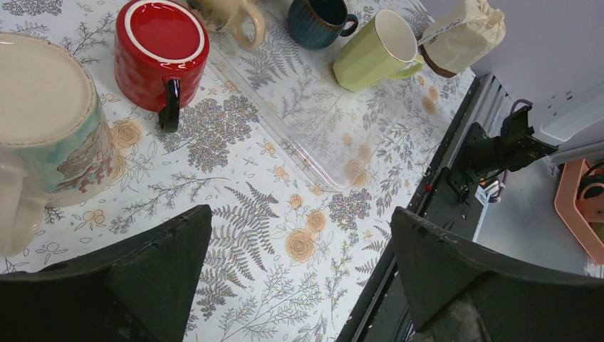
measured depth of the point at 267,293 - 36 cm.
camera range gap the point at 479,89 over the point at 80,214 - 46 cm.
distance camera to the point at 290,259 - 38 cm.
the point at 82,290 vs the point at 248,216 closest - The point at 82,290.
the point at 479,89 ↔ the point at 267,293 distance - 70 cm.
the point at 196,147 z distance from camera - 36 cm.
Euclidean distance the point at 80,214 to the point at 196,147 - 13 cm.
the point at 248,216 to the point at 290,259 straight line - 8 cm.
